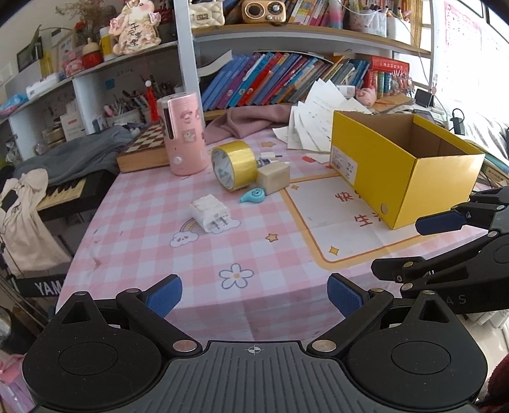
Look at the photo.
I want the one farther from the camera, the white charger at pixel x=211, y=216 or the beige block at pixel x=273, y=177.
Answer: The beige block.
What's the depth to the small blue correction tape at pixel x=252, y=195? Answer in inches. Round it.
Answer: About 15 in.
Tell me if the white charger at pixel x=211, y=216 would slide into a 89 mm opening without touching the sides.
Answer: Yes.
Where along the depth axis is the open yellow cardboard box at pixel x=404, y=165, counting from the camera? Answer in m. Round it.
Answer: About 0.26 m.
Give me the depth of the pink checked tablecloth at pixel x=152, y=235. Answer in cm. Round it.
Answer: About 33 cm.
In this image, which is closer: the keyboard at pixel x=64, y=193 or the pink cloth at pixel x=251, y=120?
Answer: The keyboard.
